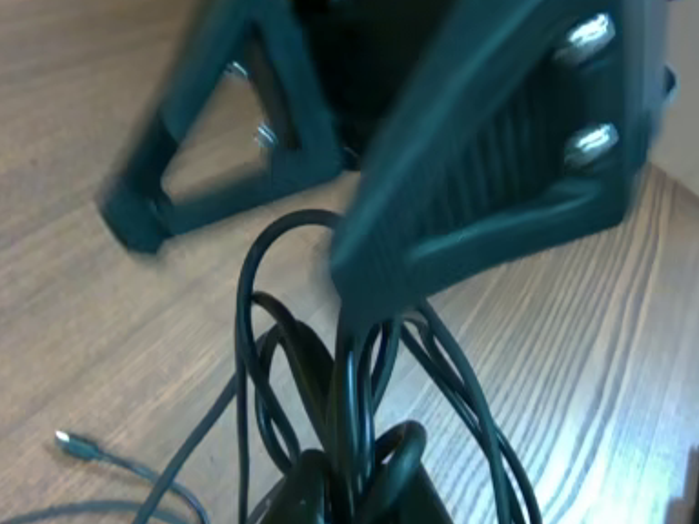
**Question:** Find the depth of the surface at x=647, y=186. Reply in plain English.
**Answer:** The surface at x=647, y=186 sits 28.6 in from the camera.

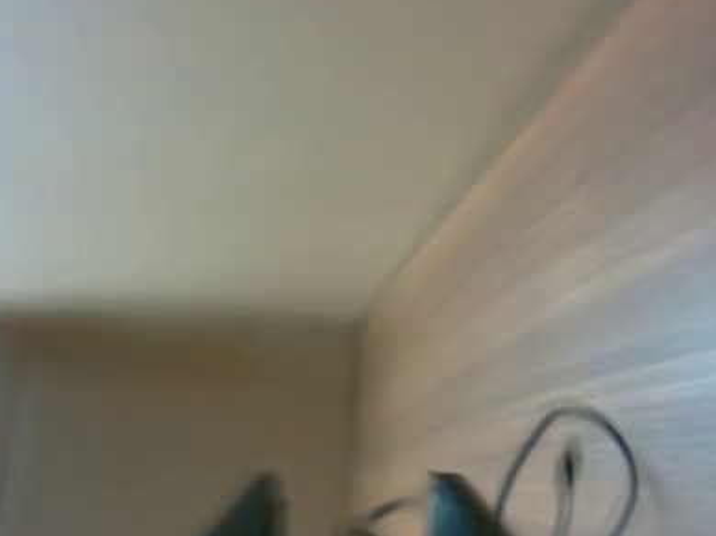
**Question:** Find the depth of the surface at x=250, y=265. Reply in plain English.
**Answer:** The surface at x=250, y=265 sits 35.2 in from the camera.

